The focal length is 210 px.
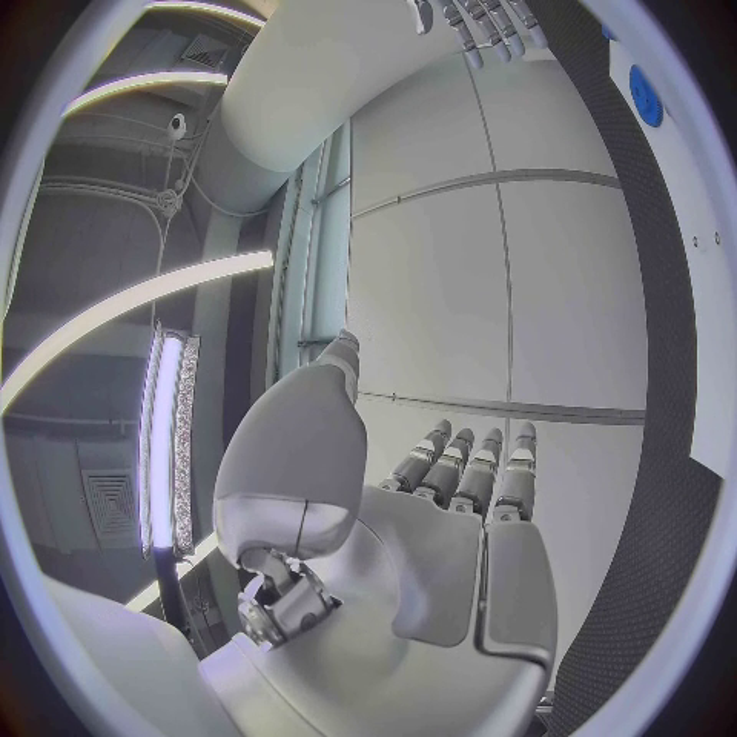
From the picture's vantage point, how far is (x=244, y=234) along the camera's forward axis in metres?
1.600

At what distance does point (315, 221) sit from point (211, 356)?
1346 millimetres

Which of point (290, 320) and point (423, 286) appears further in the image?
point (290, 320)

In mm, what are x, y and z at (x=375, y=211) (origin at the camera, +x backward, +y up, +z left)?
(-962, 671, -21)

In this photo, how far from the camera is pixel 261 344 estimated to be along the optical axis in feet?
5.007

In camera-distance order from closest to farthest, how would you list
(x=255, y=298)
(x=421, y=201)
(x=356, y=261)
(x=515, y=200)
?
(x=515, y=200), (x=421, y=201), (x=356, y=261), (x=255, y=298)

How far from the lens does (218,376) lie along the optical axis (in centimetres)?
159.7

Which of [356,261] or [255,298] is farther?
[255,298]

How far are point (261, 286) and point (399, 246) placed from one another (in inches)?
47.73

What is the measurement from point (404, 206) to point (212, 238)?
1.714 metres

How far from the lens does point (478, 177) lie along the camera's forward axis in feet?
2.163

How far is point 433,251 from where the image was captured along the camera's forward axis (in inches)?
32.08

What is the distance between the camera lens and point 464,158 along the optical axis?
67.4cm

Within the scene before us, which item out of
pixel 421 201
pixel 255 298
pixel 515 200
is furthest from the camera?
pixel 255 298

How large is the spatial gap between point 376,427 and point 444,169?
1.041m

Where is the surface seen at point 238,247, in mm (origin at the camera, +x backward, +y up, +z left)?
(-1598, 938, 1252)

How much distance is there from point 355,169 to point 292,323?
1.099 m

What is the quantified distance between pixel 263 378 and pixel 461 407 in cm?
143.2

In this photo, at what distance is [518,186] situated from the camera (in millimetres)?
573

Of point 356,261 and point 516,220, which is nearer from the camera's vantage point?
point 516,220

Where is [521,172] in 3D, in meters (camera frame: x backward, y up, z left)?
(-0.553, 0.640, -0.601)

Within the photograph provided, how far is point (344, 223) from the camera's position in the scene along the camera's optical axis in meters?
1.430

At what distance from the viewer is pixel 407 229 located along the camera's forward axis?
0.873m
